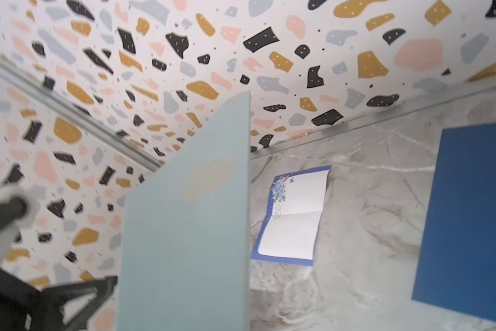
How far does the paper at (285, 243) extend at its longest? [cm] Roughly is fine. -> About 16 cm.
